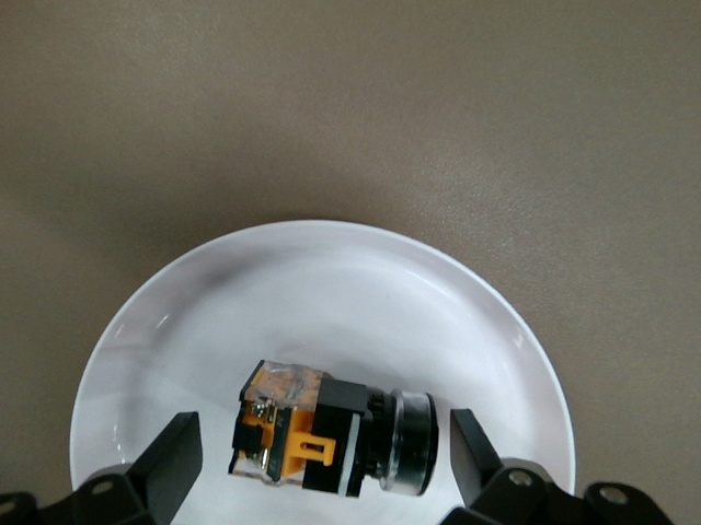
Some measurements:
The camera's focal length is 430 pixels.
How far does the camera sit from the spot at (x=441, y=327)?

It's roughly 15.9 cm from the lens.

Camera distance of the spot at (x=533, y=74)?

About 15.5 cm from the camera.

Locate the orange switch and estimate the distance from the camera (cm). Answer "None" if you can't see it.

(x=329, y=443), 13.1 cm

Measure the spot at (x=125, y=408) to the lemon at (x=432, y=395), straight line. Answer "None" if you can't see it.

None

